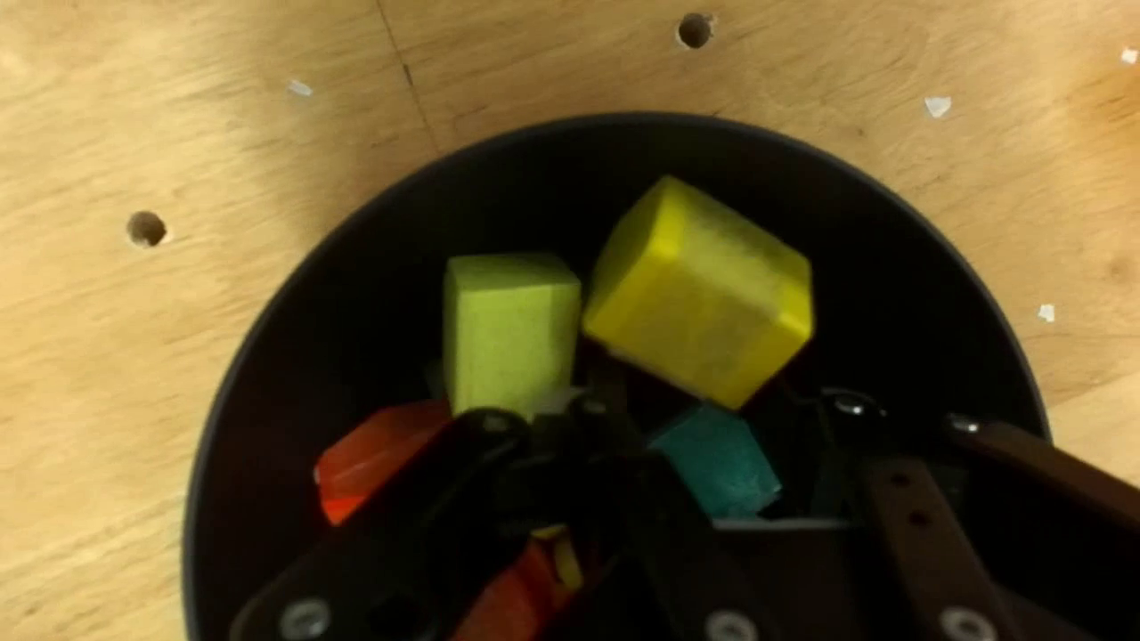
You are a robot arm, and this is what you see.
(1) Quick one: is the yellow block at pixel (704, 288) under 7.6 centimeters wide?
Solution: Yes
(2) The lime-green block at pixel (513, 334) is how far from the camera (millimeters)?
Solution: Its depth is about 146 millimeters.
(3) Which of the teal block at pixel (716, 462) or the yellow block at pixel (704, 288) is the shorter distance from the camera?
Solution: The yellow block is closer.
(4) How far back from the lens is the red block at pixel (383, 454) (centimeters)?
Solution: 15.1 centimeters, roughly.
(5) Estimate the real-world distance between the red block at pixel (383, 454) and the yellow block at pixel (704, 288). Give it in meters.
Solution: Approximately 0.082 meters.
